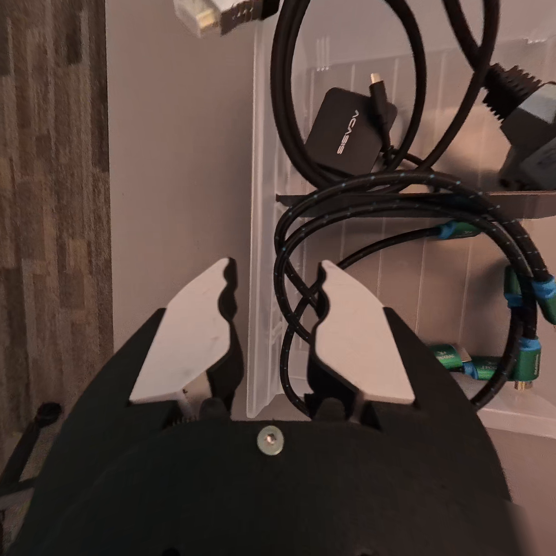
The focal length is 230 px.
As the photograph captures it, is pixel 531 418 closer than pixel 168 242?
Yes

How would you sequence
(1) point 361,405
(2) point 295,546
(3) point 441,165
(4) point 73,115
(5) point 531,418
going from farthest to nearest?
1. (4) point 73,115
2. (3) point 441,165
3. (5) point 531,418
4. (1) point 361,405
5. (2) point 295,546

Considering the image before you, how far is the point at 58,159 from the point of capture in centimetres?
117.1

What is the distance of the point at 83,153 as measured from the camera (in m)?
1.135

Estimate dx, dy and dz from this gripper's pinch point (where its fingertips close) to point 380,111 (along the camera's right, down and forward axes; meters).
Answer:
(0.078, -0.117, 0.033)

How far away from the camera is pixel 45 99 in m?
1.158

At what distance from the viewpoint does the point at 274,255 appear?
0.156 m

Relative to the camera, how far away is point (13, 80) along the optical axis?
3.911ft

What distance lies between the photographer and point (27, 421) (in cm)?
139.1

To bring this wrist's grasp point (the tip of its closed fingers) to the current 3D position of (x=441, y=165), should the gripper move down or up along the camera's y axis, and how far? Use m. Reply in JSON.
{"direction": "up", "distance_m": 0.085}

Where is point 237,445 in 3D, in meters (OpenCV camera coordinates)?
(-0.009, 0.035, 0.049)

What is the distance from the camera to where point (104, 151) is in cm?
110.7

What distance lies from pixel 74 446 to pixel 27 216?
5.912ft

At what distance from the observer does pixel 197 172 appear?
0.241m

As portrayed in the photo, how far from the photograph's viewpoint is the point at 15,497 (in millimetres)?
819

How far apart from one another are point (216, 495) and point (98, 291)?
145.9 centimetres

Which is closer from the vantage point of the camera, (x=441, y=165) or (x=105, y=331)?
(x=441, y=165)

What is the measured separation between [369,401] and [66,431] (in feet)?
0.244

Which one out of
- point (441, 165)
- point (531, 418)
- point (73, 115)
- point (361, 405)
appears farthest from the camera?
point (73, 115)

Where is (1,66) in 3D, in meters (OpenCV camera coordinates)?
(-1.422, -1.091, 1.202)

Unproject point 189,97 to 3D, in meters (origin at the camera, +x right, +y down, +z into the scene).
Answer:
(-0.089, -0.183, 0.235)

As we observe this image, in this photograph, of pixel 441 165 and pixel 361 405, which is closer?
pixel 361 405

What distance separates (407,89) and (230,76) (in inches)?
6.37

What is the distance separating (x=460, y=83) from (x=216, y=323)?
10.29 inches

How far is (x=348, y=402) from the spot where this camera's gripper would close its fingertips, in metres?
0.093

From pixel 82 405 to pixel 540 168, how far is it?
25.1cm

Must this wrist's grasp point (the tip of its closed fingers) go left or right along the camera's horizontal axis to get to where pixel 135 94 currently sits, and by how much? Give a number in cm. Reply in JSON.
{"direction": "left", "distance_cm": 15.0}
